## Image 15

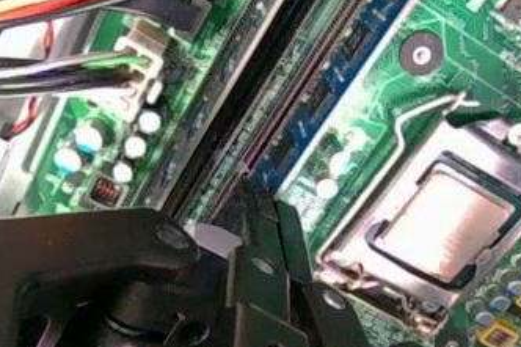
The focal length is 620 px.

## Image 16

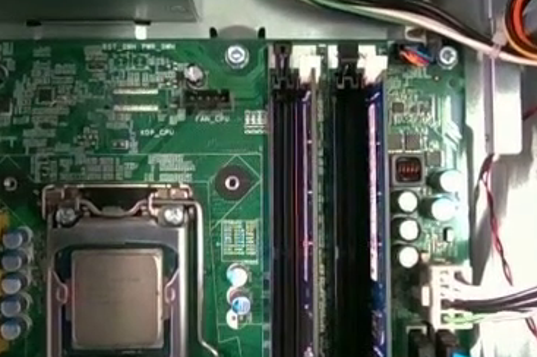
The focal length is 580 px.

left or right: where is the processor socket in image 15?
right

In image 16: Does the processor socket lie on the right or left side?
left

